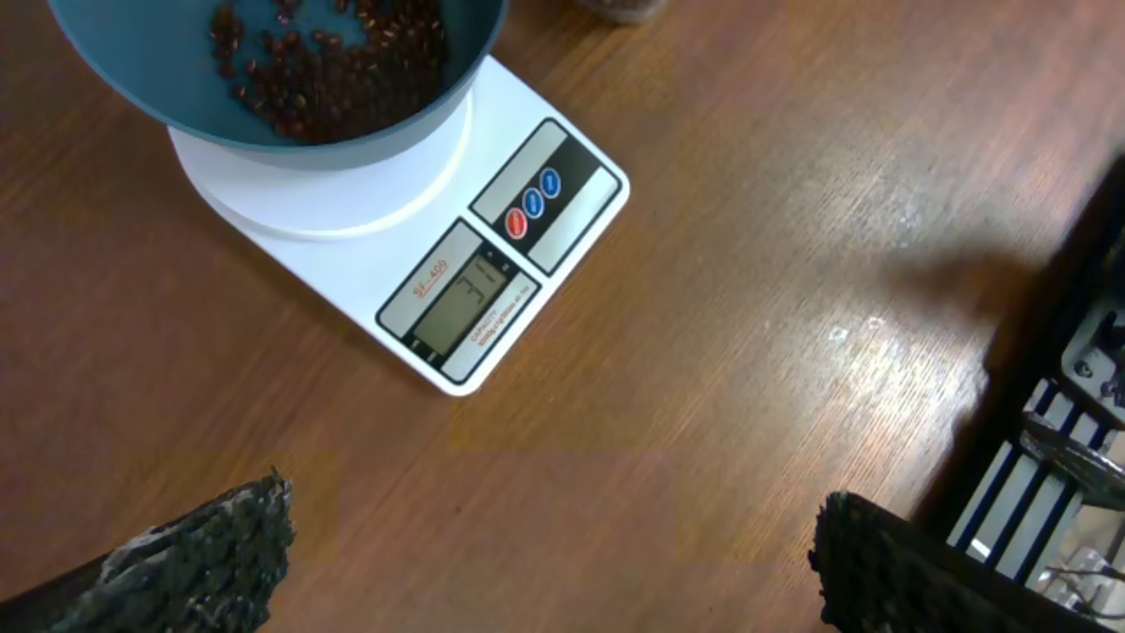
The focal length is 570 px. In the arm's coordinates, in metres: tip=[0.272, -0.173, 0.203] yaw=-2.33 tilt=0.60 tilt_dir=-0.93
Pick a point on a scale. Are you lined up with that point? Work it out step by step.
Scale: at (435, 238)
Going straight down, the gripper lands at: (512, 434)
Gap right in the image ≈ -0.043 m
Gap up in the image ≈ 0.099 m
Image right, in the arm's axes = (cos(yaw), sin(yaw)) = (cos(-2.33), sin(-2.33)) = (-0.688, -0.725)
Image up, in the arm's axes = (-sin(yaw), cos(yaw)) = (0.725, -0.688)
Move = gap right × image right + gap up × image up = -0.043 × (-0.688, -0.725) + 0.099 × (0.725, -0.688) = (0.101, -0.037) m
New position = tip + move = (0.272, -0.173) + (0.101, -0.037) = (0.373, -0.210) m
Distance to move = √(0.101² + (-0.037)²) = 0.108 m
Lined up (within 0.02 m)? 0.108 ≥ 0.02, so no
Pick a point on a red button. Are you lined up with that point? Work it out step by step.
Red button: at (517, 220)
Going straight down, the gripper lands at: (512, 434)
Gap right in the image ≈ -0.001 m
Gap up in the image ≈ 0.111 m
Image right, in the arm's axes = (cos(yaw), sin(yaw)) = (cos(-2.33), sin(-2.33)) = (-0.688, -0.725)
Image up, in the arm's axes = (-sin(yaw), cos(yaw)) = (0.725, -0.688)
Move = gap right × image right + gap up × image up = -0.001 × (-0.688, -0.725) + 0.111 × (0.725, -0.688) = (0.081, -0.076) m
New position = tip + move = (0.272, -0.173) + (0.081, -0.076) = (0.353, -0.249) m
Distance to move = √(0.081² + (-0.076)²) = 0.111 m
Lined up (within 0.02 m)? 0.111 ≥ 0.02, so no
